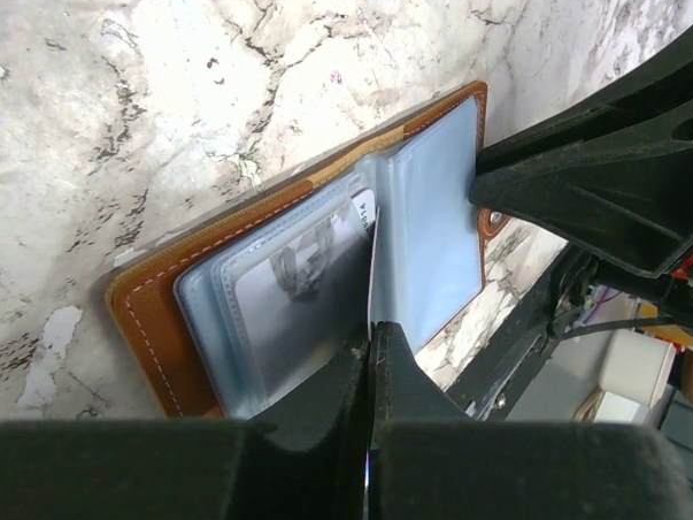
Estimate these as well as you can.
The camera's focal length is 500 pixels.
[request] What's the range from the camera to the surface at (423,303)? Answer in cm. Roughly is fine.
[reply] About 20 centimeters from the camera.
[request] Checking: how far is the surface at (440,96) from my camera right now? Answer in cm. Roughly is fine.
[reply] That's 18 centimeters.
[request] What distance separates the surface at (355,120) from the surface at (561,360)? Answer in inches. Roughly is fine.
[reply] Close to 17 inches.
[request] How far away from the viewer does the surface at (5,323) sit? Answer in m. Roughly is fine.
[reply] Roughly 0.10 meters from the viewpoint.
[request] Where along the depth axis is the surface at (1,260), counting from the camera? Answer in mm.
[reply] Around 95 millimeters.
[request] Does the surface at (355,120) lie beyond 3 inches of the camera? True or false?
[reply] True.
